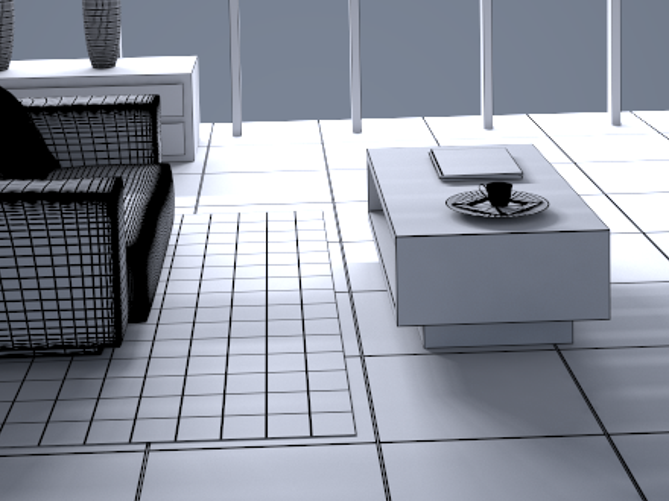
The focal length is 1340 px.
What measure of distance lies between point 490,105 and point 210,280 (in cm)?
287

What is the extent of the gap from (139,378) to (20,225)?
57 centimetres

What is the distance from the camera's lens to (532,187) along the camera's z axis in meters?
4.63

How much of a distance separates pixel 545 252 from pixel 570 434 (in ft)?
2.08

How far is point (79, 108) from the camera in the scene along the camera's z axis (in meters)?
5.36

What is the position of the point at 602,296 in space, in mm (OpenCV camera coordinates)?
(813, 133, 4193)

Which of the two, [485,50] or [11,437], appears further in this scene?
[485,50]

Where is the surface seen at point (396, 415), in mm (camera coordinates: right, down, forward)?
(168, 439, 3852)

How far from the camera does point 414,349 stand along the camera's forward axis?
431 cm

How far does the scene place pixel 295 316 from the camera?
4602 mm

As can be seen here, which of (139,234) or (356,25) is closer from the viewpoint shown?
(139,234)

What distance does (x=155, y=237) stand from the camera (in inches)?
181

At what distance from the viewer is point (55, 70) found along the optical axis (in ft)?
22.4

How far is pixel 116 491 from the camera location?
11.3ft

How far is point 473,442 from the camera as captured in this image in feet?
12.1

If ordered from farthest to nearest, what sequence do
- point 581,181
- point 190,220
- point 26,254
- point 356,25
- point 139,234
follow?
point 356,25, point 581,181, point 190,220, point 139,234, point 26,254

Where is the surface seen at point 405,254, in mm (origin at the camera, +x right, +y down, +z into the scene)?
(213, 7, 4124)

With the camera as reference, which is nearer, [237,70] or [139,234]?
[139,234]

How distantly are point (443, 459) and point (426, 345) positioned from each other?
76 cm

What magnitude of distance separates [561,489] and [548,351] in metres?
0.90

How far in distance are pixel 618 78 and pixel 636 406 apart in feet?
12.5

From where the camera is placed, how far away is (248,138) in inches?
286

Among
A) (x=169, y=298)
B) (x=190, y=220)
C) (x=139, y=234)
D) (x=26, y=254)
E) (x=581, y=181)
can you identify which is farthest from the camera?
(x=581, y=181)
